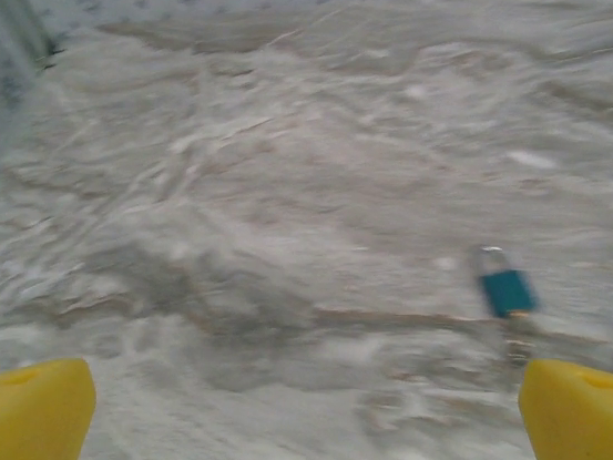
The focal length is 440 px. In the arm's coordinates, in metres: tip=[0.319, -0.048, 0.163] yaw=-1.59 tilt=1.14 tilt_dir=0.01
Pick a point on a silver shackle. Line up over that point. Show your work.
Silver shackle: at (491, 249)
Spot straight below the gripper: below the image
Offset right in the image ≈ 0.115 m
Offset up in the image ≈ 0.128 m
Image right, in the arm's axes = (cos(yaw), sin(yaw)) = (cos(-1.59), sin(-1.59)) = (-0.019, -1.000)
Image up, in the arm's axes = (-sin(yaw), cos(yaw)) = (1.000, -0.019)
Move = offset right * image right + offset up * image up = 0.115 * (-0.019, -1.000) + 0.128 * (1.000, -0.019) = (0.126, -0.117) m
Target = tip + move = (0.319, -0.048) + (0.126, -0.117) = (0.445, -0.165) m
Length of the move = sqrt(0.126^2 + (-0.117)^2) = 0.172 m
Lined up before the move (within 0.02 m)? 0.172 >= 0.02, so no
